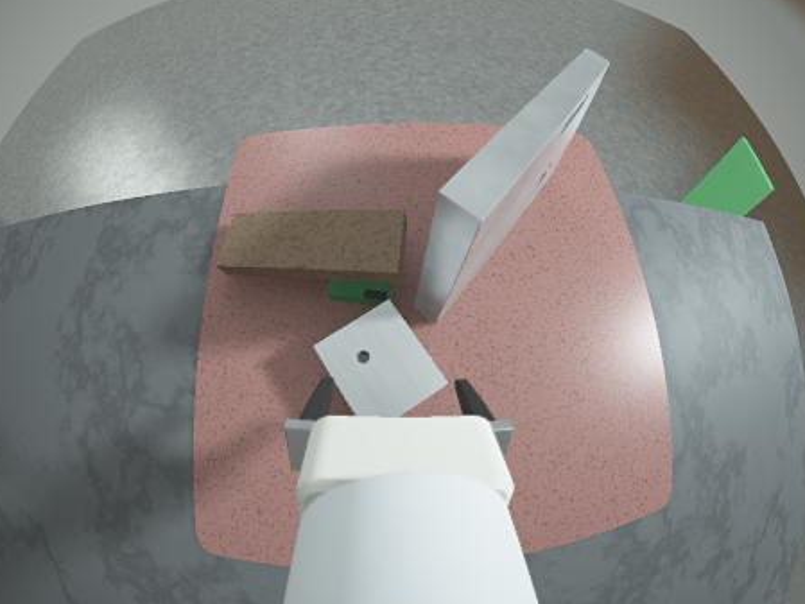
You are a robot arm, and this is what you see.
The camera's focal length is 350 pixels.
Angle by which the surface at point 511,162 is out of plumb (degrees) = 90 degrees
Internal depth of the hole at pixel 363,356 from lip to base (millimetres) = 14 millimetres
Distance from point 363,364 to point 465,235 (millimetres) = 113 millimetres
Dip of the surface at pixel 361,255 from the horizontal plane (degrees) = 9 degrees
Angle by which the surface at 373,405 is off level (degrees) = 0 degrees
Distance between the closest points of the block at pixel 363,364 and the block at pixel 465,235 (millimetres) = 19 millimetres
